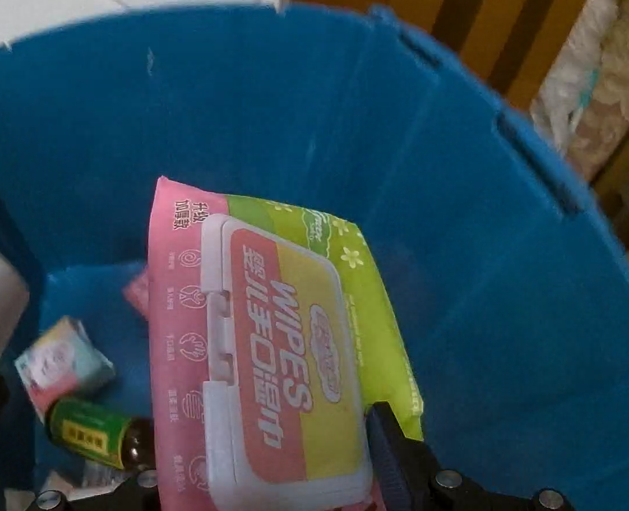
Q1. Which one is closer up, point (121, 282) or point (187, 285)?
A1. Point (187, 285).

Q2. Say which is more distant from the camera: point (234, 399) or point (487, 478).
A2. Point (487, 478).

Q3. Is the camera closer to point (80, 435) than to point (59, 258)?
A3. Yes.

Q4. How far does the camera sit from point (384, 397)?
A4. Around 10.8 cm.

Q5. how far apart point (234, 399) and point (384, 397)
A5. Around 5.4 cm.

